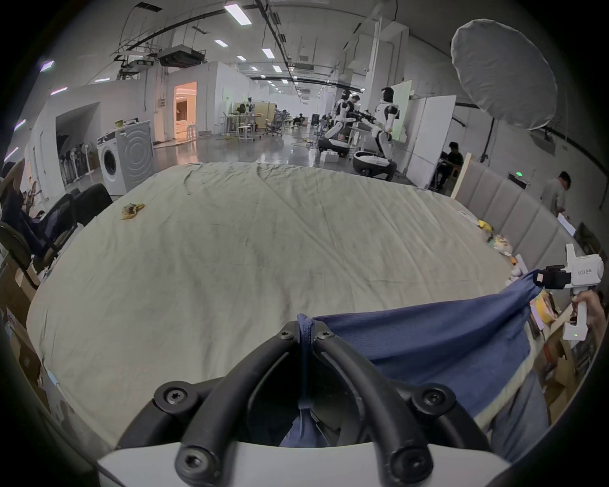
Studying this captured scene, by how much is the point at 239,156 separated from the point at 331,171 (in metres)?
2.961

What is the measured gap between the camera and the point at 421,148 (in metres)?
2.533

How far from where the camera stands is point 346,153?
353.2 cm

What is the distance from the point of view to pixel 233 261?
1.108ft

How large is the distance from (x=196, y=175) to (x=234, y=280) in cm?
66.9

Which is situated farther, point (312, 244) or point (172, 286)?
point (312, 244)

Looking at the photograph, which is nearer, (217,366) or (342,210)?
(217,366)

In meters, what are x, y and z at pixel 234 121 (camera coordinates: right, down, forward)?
(-2.361, -4.117, 4.864)

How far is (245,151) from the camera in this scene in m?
3.495

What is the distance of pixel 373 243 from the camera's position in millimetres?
462

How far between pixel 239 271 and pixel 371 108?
18.809 ft

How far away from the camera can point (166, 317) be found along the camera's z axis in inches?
8.56

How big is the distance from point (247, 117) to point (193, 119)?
2284 millimetres

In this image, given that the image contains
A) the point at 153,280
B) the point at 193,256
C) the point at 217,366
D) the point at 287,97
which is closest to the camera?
the point at 217,366

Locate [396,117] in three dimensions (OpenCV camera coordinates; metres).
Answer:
(1.434, -1.972, 2.117)

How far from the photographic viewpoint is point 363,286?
341mm

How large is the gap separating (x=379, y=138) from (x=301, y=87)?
505.2cm

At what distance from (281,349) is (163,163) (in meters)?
4.384

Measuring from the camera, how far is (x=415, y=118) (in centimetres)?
259.4

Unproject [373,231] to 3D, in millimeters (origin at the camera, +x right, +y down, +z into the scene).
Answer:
(204, -37, 508)

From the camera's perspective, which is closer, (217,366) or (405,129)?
(217,366)

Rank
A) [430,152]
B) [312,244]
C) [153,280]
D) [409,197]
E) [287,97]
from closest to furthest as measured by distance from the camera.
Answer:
[153,280] → [312,244] → [409,197] → [430,152] → [287,97]

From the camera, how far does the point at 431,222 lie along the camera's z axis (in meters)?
0.643
